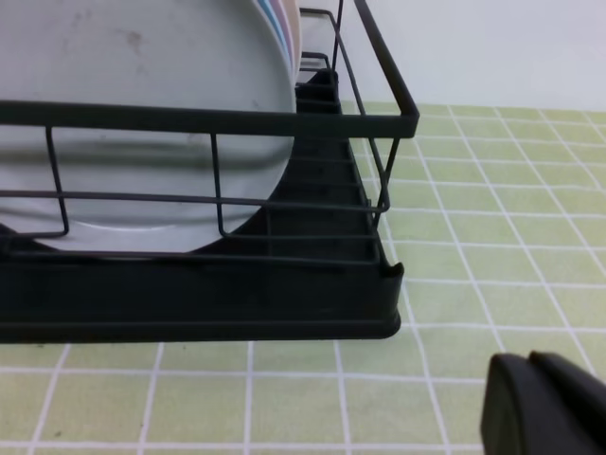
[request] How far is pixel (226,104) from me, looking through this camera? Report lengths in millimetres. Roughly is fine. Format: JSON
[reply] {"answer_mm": 338}
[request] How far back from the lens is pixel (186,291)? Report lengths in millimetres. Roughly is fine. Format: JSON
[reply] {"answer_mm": 346}
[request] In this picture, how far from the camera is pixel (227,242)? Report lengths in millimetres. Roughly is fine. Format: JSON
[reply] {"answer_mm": 385}
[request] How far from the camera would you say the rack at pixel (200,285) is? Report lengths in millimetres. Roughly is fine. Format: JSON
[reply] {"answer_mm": 351}
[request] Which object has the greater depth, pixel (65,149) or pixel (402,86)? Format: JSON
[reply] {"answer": "pixel (65,149)"}
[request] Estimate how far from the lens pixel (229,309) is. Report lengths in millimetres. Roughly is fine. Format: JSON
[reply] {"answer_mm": 339}
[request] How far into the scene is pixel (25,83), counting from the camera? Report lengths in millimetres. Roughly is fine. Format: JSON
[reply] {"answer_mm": 324}
